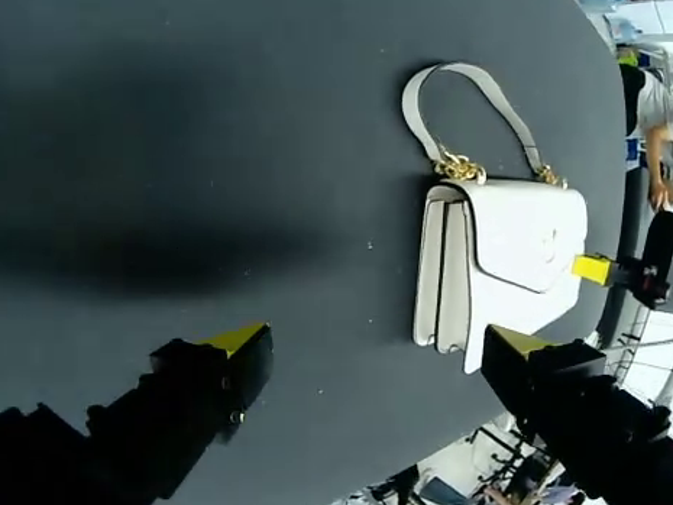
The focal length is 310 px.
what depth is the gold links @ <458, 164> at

Roughly 19.9 cm.

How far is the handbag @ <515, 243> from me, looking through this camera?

19.3 cm from the camera.

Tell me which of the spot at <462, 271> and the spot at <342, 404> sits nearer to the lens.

That's the spot at <462, 271>.

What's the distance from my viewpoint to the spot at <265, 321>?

Roughly 18.6 cm.

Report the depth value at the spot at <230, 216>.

I'd estimate 16.3 cm.

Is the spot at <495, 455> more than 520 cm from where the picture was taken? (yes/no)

no

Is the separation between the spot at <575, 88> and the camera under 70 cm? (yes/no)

yes

